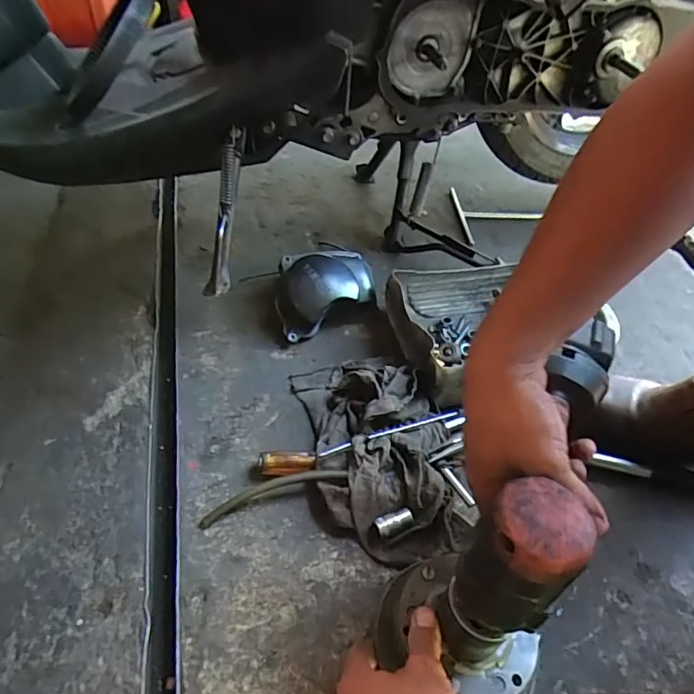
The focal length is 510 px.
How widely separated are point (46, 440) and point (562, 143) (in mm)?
970

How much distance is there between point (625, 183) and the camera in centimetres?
28.6

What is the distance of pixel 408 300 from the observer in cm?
77.8

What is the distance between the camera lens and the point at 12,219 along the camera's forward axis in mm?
992

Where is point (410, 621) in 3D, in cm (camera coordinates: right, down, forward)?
(5.0, 21.3, 40.0)

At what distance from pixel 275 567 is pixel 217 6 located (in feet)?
2.13

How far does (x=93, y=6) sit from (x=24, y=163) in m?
0.99

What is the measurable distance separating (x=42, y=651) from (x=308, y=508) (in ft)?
0.86

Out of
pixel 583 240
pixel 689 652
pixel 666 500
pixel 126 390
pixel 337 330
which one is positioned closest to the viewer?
pixel 583 240

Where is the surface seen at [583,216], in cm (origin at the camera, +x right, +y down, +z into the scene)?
(13.8, -7.7, 29.8)

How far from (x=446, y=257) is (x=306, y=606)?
0.57 m

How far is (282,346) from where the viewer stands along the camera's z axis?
715 mm

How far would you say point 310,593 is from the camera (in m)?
0.49

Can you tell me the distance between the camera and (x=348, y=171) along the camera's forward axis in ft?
3.55

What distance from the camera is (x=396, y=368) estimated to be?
0.64 metres

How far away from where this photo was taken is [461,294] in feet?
2.61

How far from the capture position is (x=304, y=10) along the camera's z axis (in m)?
0.64

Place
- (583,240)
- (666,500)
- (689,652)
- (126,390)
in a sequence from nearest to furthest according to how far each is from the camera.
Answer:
1. (583,240)
2. (689,652)
3. (666,500)
4. (126,390)

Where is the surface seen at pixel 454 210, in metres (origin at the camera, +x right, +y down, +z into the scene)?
(0.213, -0.270, 1.005)

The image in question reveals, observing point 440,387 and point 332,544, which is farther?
point 440,387

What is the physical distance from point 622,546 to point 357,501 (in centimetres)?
28.1

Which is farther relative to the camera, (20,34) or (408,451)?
(20,34)

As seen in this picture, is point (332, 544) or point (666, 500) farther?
point (666, 500)
